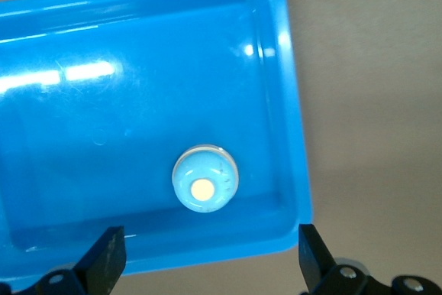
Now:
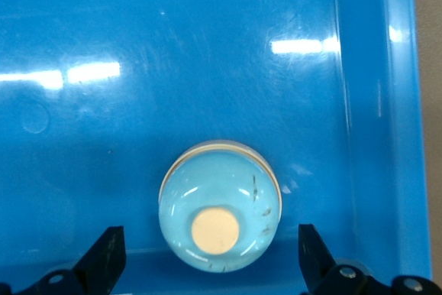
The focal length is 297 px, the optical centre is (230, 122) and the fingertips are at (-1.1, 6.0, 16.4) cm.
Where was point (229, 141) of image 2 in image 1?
[209, 144]
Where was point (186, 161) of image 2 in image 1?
[186, 157]
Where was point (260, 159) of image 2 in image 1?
[225, 153]
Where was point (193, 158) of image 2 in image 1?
[190, 155]
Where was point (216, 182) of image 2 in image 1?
[202, 167]
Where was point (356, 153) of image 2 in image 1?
[274, 145]
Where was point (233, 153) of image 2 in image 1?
[211, 151]
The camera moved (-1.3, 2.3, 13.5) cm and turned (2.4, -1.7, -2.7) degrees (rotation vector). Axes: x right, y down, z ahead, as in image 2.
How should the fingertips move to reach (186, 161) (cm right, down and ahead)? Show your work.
In image 1: (186, 157)
Lens distortion: small
Without the rotation = (186, 157) rotated by (-2.4, 1.7, 2.7) degrees = (193, 168)
Shift in x = 193 - 186 = 7 px, too small to triangulate
Depth ~ 14.6 cm
Right of the camera = (x - centre x) * depth / focal length = (186 - 230) * 14.6 / 297 = -2.2 cm
Down from the camera = (y - centre y) * depth / focal length = (161 - 122) * 14.6 / 297 = 1.9 cm
Offset = (right, down, depth) - fingertips = (-2.2, 1.9, 14.6) - (-1.1, 6.0, 16.4) = (-1.1, -4.1, -1.8) cm
Between the fingers? no
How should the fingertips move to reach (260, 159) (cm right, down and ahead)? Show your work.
In image 1: (225, 153)
Lens distortion: small
Without the rotation = (225, 153) rotated by (-2.4, 1.7, 2.7) degrees = (232, 166)
Shift in x = 232 - 260 = -28 px
Pixels from centre = 232 - 230 = 2 px
Depth = (focal length * move right - pixels from centre * move ahead) / shift = (297 * (-1.3) - 2 * 13.5) / (-28) = (-386.1 - 27) / (-28) = -413.1 / (-28) = 14.8 cm
Right of the camera = (x - centre x) * depth / focal length = (260 - 230) * 14.8 / 297 = 1.5 cm
Down from the camera = (y - centre y) * depth / focal length = (159 - 122) * 14.8 / 297 = 1.8 cm
Offset = (right, down, depth) - fingertips = (1.5, 1.8, 14.8) - (-1.1, 6.0, 16.4) = (2.6, -4.2, -1.6) cm
Between the fingers? no
